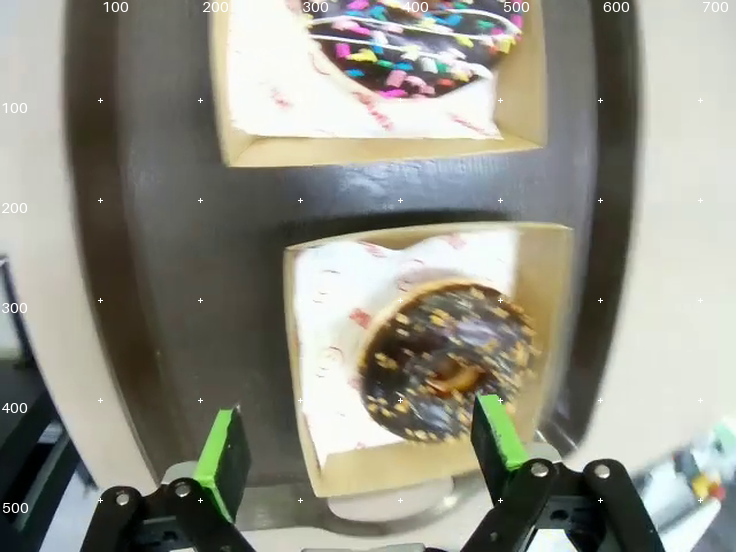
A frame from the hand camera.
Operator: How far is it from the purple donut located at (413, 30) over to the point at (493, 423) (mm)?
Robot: About 138 millimeters, straight-line.
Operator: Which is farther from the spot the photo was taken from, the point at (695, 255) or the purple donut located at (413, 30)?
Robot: It's the point at (695, 255).
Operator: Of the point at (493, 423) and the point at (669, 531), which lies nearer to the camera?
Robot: That's the point at (493, 423).
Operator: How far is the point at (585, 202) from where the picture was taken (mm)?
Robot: The depth is 220 millimeters.
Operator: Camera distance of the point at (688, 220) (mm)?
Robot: Somewhere near 246 millimeters.
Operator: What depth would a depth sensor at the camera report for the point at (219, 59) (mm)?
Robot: 135 millimeters, roughly.
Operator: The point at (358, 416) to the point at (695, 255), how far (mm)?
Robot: Around 286 millimeters, point to point.
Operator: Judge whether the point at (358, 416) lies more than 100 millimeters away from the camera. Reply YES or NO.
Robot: YES
